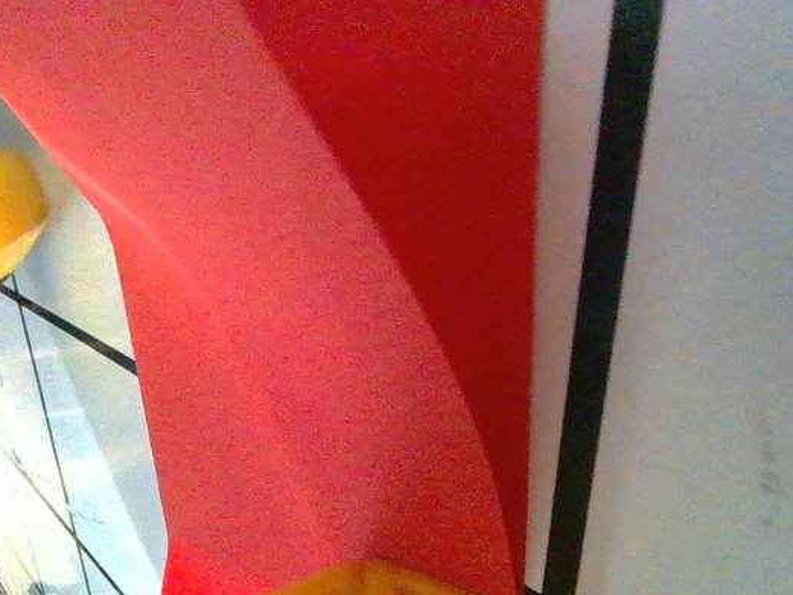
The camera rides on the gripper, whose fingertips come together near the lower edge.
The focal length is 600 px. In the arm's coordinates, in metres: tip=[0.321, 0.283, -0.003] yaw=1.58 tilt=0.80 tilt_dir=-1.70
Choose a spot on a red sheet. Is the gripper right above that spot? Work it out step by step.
Red sheet: pixel (306, 171)
Where the gripper would land: (369, 593)
Error right in the image ≈ 0.001 m
Error up in the image ≈ 0.062 m
Image right, in the arm's axes = (cos(yaw), sin(yaw)) = (cos(1.58), sin(1.58)) = (-0.009, 1.000)
Image up, in the arm's axes = (-sin(yaw), cos(yaw)) = (-1.000, -0.009)
Move = error right × image right + error up × image up = 0.001 × (-0.009, 1.000) + 0.062 × (-1.000, -0.009) = (-0.062, 0.000) m
Goal = tip + move = (0.321, 0.283) + (-0.062, 0.000) = (0.259, 0.283) m
Length of the move = √((-0.062)² + 0.000²) = 0.062 m
Lined up (within 0.02 m)? 0.062 ≥ 0.02, so no
